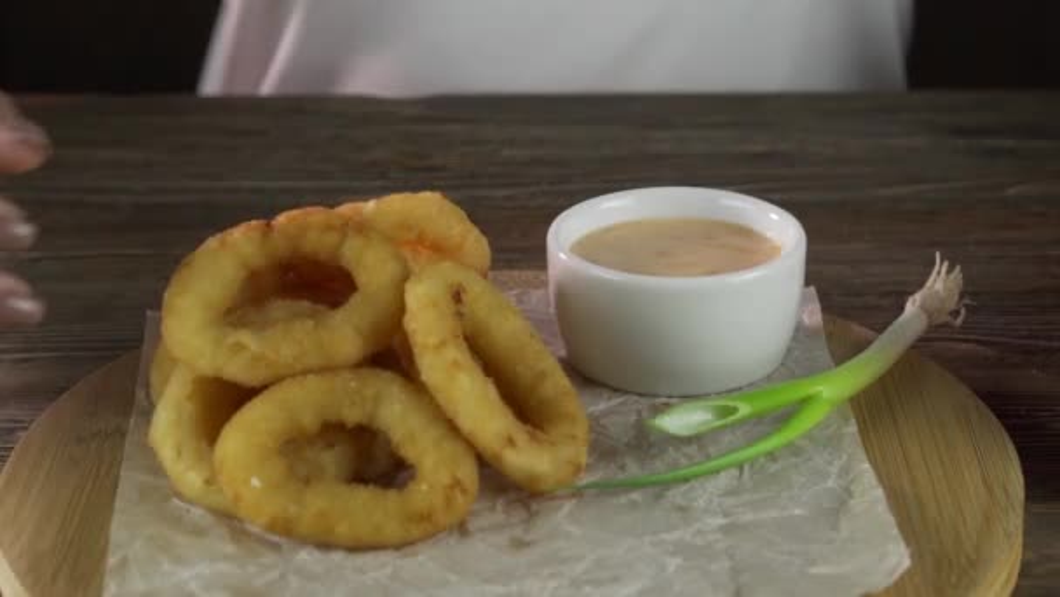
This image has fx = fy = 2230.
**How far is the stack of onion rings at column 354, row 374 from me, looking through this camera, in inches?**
25.5 in.

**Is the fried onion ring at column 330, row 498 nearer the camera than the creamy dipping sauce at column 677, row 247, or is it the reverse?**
The fried onion ring.

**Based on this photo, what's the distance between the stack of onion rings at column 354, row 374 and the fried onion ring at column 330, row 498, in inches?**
1.7 in.

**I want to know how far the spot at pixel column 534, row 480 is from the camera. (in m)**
0.636 m.

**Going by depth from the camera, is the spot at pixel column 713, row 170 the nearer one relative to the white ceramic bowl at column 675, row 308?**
No.

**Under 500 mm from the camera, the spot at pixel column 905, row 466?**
No.

